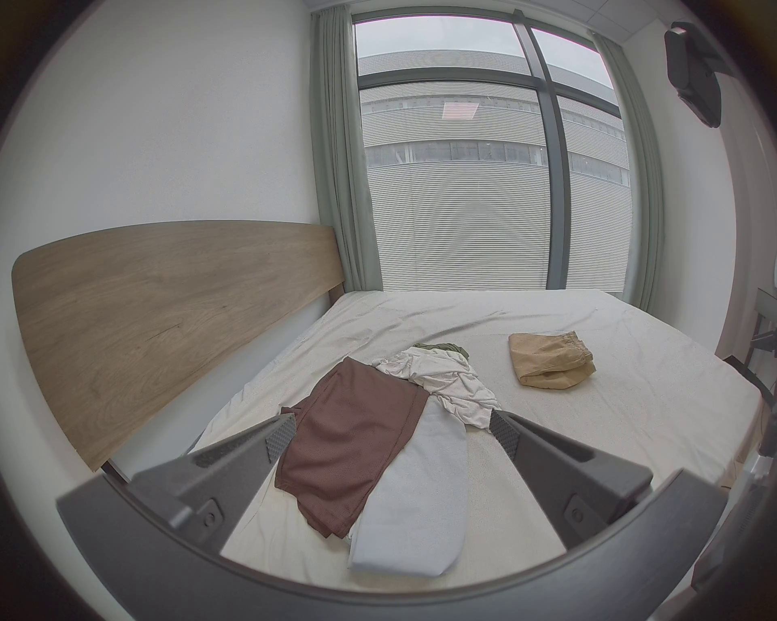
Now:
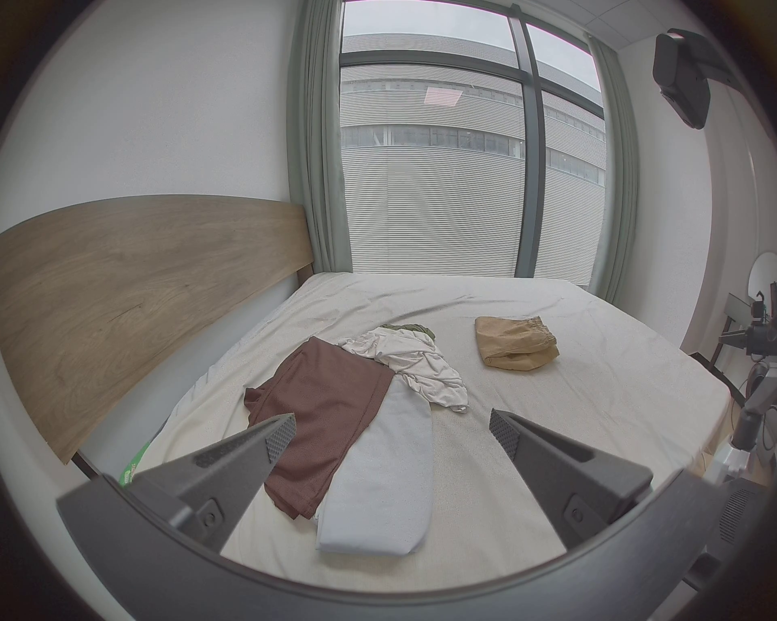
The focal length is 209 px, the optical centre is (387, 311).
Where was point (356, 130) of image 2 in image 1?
[378, 149]
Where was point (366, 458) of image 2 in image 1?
[400, 480]
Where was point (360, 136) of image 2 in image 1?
[382, 156]
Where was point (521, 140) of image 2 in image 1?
[541, 146]
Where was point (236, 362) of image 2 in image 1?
[271, 380]
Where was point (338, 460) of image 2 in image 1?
[373, 481]
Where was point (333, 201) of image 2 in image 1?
[362, 221]
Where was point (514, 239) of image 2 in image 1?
[543, 249]
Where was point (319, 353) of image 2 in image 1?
[353, 374]
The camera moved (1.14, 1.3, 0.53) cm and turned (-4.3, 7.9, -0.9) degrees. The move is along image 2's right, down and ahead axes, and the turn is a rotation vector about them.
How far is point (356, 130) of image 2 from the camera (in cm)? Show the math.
Same point in image 1: (378, 149)
Lens distortion: too large to triangulate
Depth by eye ≈ 115.0 cm
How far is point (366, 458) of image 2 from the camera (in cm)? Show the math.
Same point in image 1: (400, 480)
Lens distortion: too large to triangulate
Depth by eye ≈ 28.6 cm
